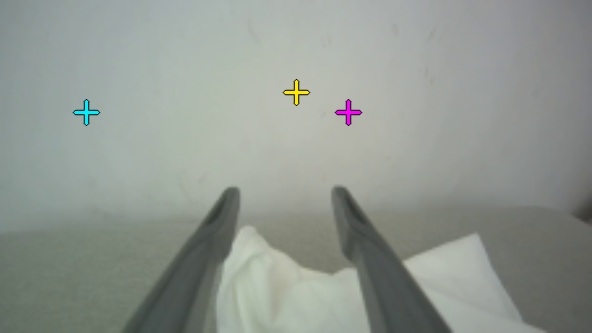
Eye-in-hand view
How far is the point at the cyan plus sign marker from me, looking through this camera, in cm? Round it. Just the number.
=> 31
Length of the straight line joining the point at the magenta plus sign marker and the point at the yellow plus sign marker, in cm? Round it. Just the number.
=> 9
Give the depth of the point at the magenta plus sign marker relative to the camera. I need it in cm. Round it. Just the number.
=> 35
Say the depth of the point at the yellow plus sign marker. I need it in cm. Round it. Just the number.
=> 33
